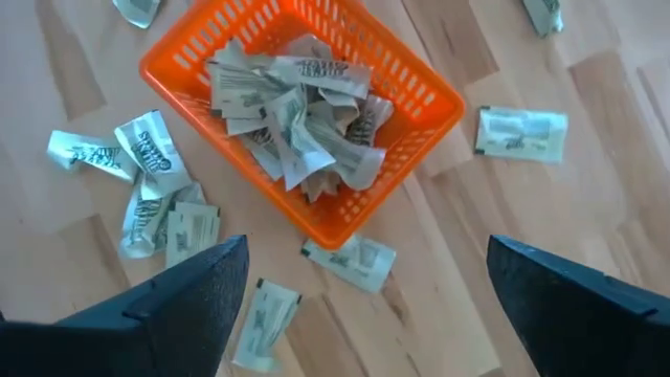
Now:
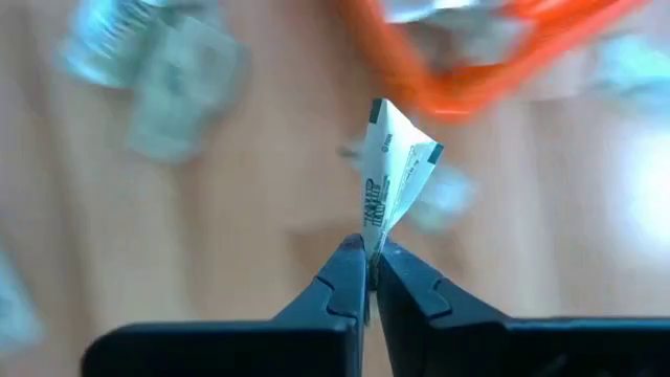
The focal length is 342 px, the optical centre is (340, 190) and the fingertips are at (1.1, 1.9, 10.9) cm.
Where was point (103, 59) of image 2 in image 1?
[139, 242]
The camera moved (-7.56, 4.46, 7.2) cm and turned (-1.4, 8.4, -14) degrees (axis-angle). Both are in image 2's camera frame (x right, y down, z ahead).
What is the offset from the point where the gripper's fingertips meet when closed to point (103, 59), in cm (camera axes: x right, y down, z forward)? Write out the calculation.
Match in image 1: (139, 242)
Lens distortion: small
Without the rotation = (139, 242) rotated by (1.4, -8.4, 14) degrees = (59, 177)
Shift in y = 177 − 59 = 118 px
Pixels from centre = 177 − 190 = -13 px
Depth = (focal length × move down − pixels from centre × move ahead) / shift = (342 × 4.46 − (-13) × 7.2) / 118 = (1525.32 − (-93.6)) / 118 = 1618.92 / 118 = 13.7 cm
Right of the camera ≈ -9.7 cm
Down from the camera ≈ -5.3 cm
Offset = (right, down, depth) − fingertips = (-9.7, -5.3, 13.7) − (1.1, 1.9, 10.9) = (-10.8, -7.2, 2.8) cm
Would closing now pinch that exact spot? no
